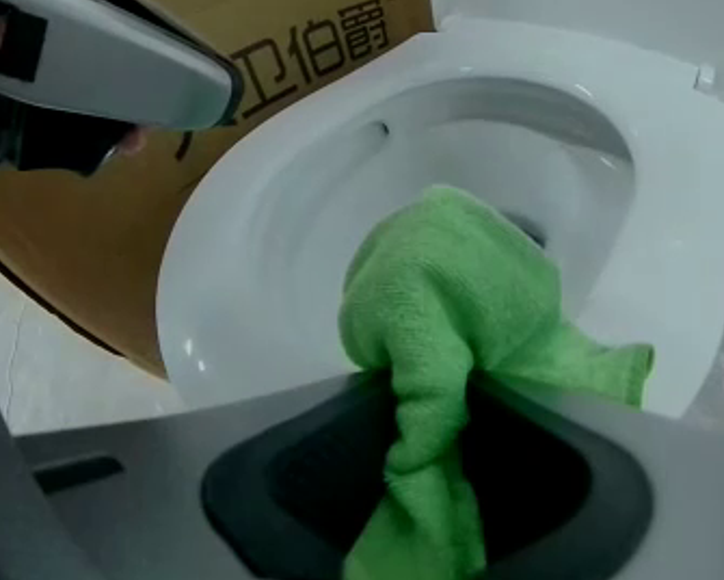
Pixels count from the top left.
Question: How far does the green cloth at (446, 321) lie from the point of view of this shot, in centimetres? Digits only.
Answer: 10.2

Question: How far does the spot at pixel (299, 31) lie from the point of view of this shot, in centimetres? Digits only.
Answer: 31.7

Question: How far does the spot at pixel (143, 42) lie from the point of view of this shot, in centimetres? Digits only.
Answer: 6.8

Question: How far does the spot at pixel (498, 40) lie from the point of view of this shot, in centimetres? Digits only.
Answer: 24.9

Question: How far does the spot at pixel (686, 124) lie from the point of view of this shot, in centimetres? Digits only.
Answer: 14.2

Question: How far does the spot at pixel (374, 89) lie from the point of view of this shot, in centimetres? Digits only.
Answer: 27.1

